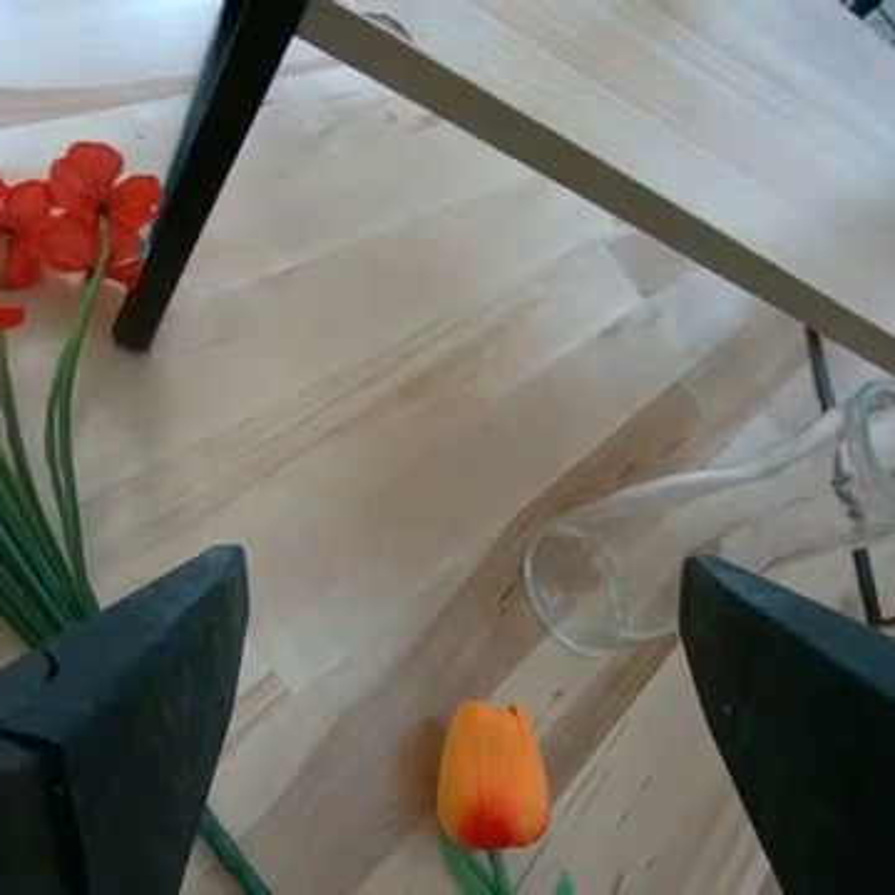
How far away is the orange tulip near (493, 804) from the hand's fingertips?

16.4 centimeters.

How far in front of the end effector tip, along its axis, is the vase near (853, 483)?

12.5 centimeters more.

Is the vase near (853, 483) located on the left relative to the gripper in this image?

no

